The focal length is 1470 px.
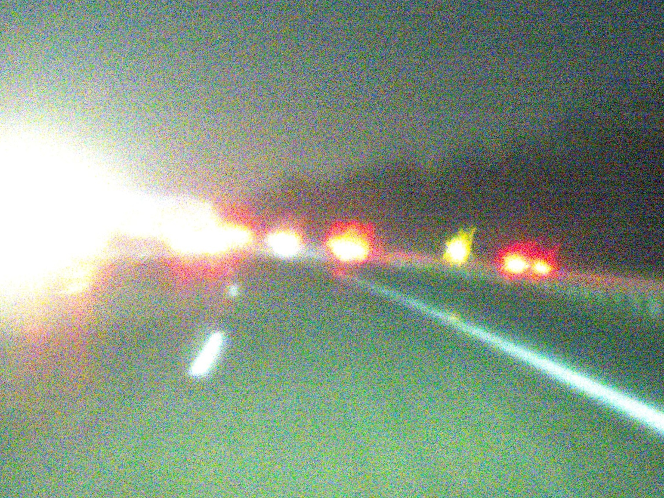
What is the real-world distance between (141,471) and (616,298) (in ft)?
70.4

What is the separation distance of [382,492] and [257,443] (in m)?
2.10

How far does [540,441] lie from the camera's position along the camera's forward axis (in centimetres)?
1070

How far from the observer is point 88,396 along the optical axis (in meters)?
13.4

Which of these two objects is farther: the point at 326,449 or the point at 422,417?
the point at 422,417

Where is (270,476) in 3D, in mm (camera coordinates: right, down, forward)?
(-378, 1392, 9072)

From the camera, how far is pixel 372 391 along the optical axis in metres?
13.5

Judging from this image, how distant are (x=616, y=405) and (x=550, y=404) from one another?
59cm

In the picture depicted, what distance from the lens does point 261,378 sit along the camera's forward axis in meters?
15.2

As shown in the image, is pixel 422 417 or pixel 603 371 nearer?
pixel 422 417

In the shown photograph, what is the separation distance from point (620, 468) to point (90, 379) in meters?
6.73

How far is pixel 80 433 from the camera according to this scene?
35.9ft

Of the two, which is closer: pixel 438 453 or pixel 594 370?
pixel 438 453

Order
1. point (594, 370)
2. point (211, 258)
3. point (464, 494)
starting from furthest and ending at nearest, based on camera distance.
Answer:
point (211, 258), point (594, 370), point (464, 494)

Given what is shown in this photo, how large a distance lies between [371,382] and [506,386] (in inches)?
54.2

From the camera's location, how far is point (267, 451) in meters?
10.2

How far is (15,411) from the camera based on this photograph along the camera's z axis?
1202 cm

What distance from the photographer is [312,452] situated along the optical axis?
1003 cm

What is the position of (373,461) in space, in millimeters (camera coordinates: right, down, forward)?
(275, 1406, 9849)

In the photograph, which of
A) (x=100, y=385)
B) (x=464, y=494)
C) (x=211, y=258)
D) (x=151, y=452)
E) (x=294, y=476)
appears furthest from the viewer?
(x=211, y=258)

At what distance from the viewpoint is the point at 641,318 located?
25.8 metres

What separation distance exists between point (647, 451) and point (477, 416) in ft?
6.76

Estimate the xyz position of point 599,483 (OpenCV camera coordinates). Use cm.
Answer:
(161, 140, 889)
